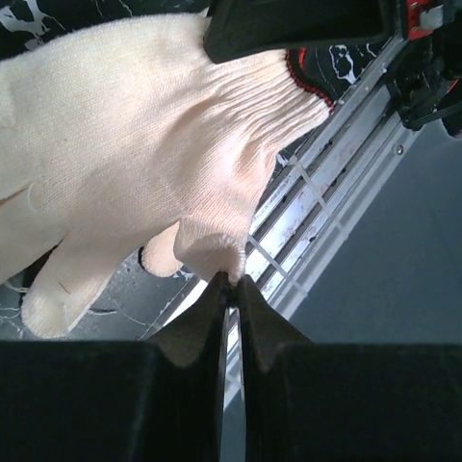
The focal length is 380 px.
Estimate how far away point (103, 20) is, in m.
0.20
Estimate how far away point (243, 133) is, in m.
0.18
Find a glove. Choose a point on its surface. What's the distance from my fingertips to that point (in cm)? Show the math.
Where the fingertips would meet: at (232, 281), depth ≈ 14.9 cm
Glove: at (105, 140), depth ≈ 17.7 cm
Forward = object depth - fingertip depth = 17.7 - 14.9 = 2.8 cm
Right of the fingertips ≈ -6.0 cm
Down from the fingertips ≈ -6.3 cm
Total distance = √(forward² + right² + down²) = √(2.8² + (-6.0)² + (-6.3)²) = 9.1 cm
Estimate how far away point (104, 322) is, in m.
0.23
